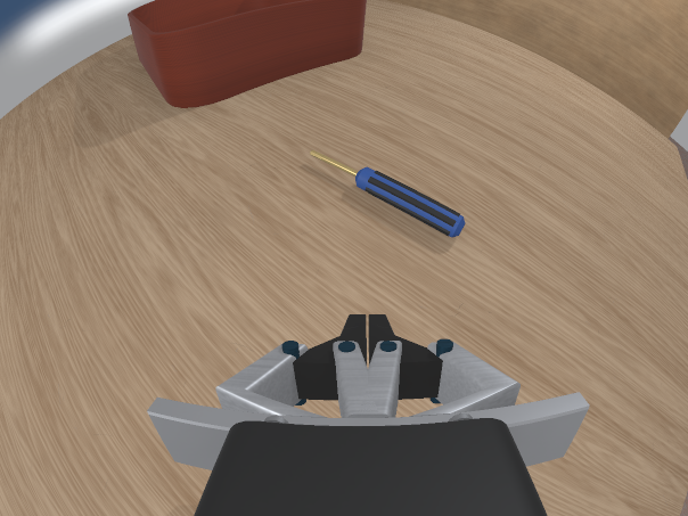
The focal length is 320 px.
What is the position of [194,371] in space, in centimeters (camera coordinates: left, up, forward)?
(7.2, -5.4, 13.6)

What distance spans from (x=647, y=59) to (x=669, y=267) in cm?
50.7

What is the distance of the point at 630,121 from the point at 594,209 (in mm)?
324

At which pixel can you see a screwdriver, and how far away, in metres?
[403, 197], 0.180 metres

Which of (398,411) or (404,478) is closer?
(404,478)

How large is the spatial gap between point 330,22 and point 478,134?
19.1cm

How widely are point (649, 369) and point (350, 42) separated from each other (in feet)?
1.341

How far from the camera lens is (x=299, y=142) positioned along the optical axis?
8.92 inches

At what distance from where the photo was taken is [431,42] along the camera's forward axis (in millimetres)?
376

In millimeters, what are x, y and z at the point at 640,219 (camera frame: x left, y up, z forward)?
(-274, 35, 204)

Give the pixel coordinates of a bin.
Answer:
(245, 38)

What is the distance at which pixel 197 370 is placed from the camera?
0.447 ft

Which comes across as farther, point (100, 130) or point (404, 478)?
point (100, 130)

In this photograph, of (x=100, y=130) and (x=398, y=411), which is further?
(x=100, y=130)

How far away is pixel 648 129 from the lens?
0.326m

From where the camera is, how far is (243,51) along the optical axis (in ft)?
0.781

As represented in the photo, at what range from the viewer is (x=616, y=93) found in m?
0.418

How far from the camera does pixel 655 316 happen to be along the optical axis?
0.496ft

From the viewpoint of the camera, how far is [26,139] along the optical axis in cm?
25.8
